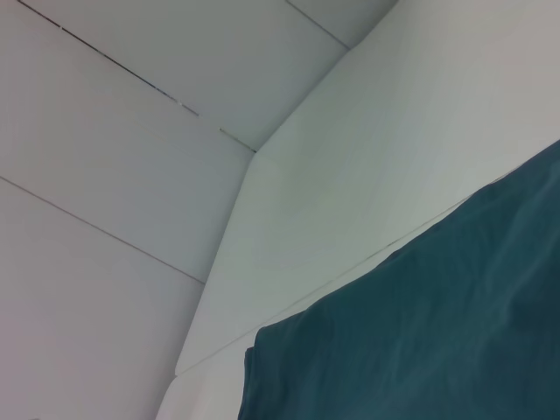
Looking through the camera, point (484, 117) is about 0.510 m away.
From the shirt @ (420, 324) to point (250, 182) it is 0.848 m.
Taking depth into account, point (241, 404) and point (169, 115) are 0.797 m apart.
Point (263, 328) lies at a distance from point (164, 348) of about 0.392 m.
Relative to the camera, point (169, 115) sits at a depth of 1.258 m.
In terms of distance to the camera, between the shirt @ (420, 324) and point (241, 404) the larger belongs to point (241, 404).
